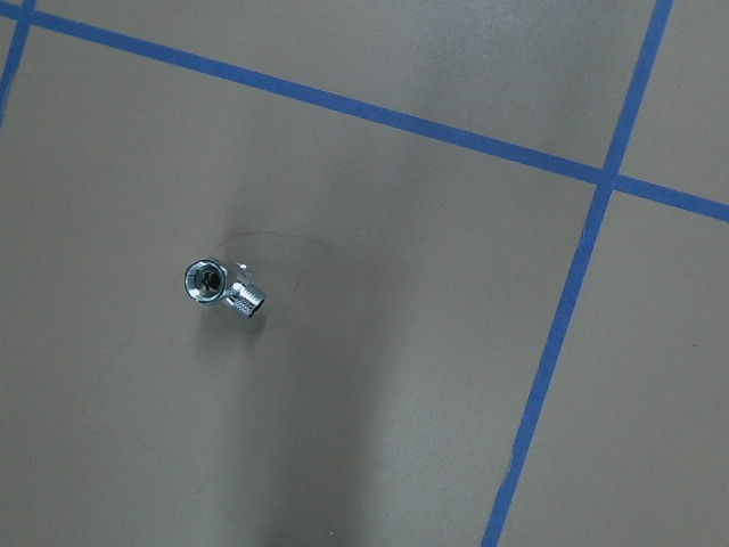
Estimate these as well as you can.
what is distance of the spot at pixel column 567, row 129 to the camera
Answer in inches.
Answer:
13.1 in.
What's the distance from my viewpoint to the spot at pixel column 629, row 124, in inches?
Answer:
13.0 in from the camera.
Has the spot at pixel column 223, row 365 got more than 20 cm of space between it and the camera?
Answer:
yes
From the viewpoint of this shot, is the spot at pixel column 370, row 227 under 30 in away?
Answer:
yes
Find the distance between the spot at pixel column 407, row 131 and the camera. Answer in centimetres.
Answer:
It's about 34.0 cm away.
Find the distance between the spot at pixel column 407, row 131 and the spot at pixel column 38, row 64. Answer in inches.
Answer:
Best guess: 10.0 in.
